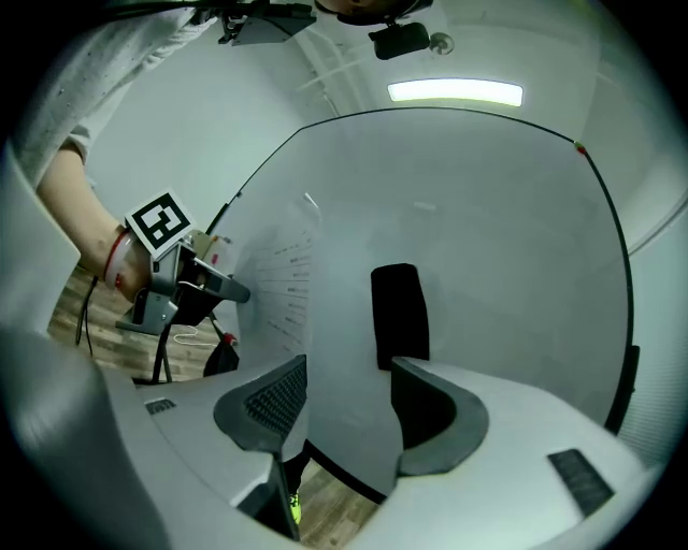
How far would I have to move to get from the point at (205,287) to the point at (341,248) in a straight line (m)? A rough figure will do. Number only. 0.20
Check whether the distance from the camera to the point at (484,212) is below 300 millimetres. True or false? True
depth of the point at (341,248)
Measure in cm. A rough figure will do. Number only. 25
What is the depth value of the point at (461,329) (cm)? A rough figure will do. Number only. 15
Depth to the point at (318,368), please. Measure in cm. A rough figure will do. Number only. 19
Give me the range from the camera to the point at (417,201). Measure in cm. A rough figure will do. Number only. 23
